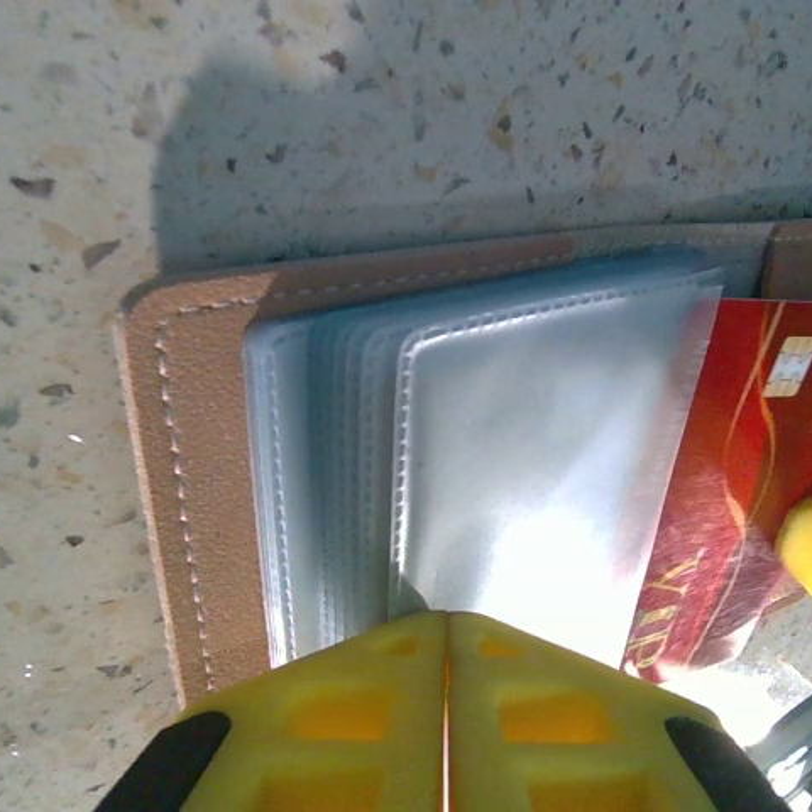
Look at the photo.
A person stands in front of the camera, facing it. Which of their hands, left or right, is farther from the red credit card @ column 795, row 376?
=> right
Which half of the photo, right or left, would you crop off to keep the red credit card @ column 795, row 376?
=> left
